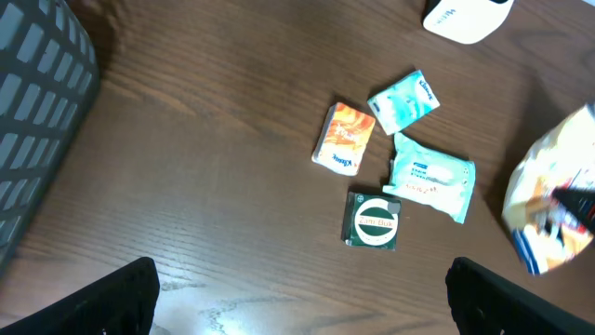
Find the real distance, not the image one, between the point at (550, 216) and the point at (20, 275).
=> 24.1 inches
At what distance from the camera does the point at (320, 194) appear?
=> 14.6 inches
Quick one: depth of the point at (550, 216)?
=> 15.2 inches
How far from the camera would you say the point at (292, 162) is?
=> 14.4 inches
